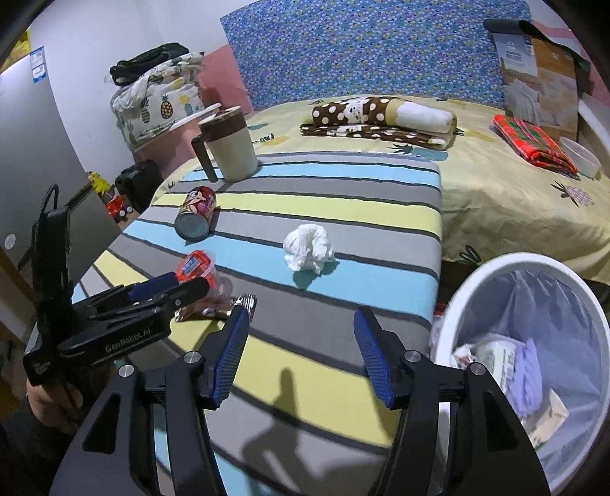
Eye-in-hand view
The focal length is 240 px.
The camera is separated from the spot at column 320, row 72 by 43 in.
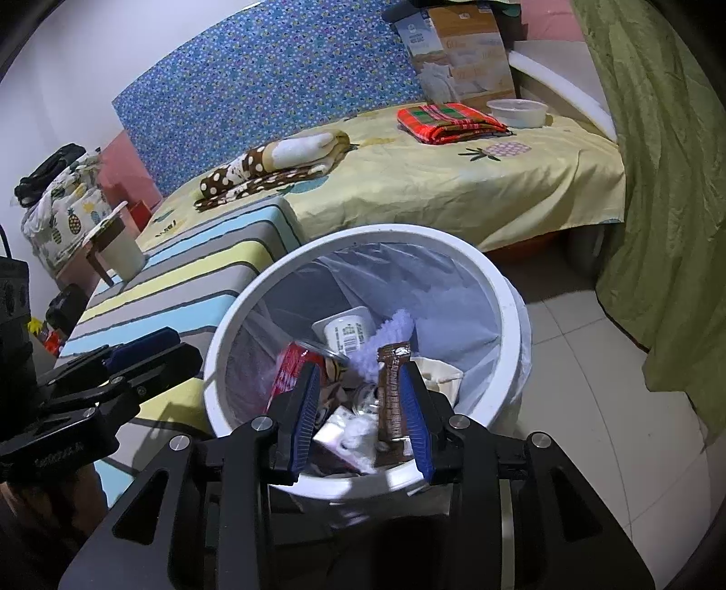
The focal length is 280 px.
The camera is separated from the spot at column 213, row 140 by 48 in.
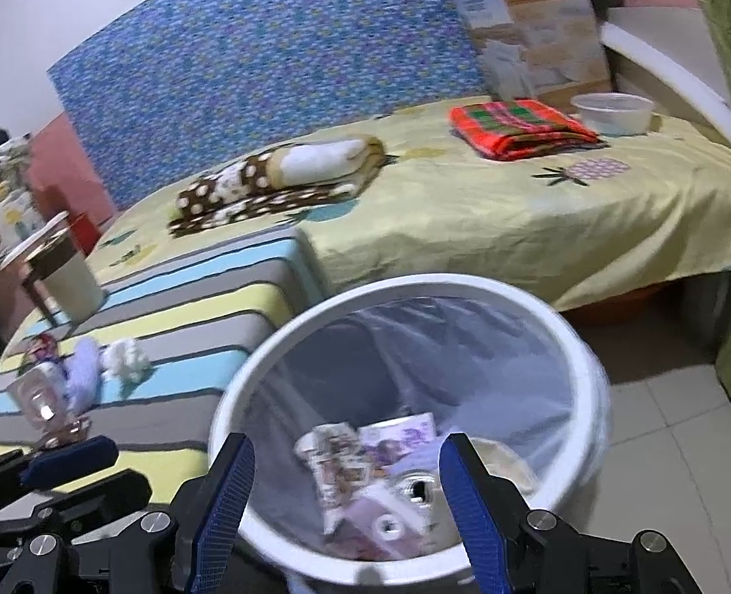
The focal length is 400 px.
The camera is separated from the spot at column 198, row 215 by 35 in.
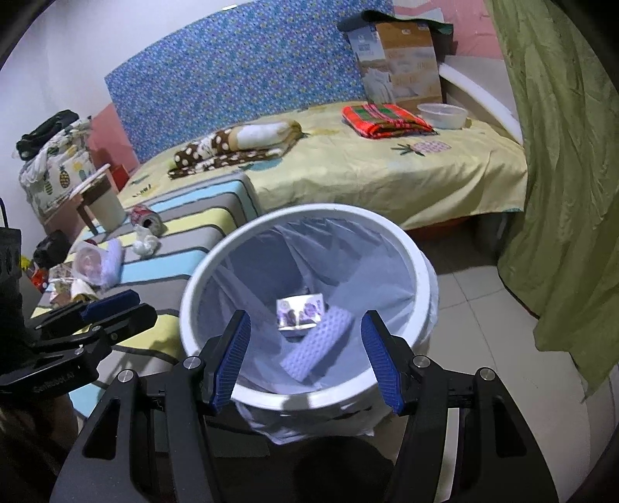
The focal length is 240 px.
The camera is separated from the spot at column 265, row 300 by 14 in.
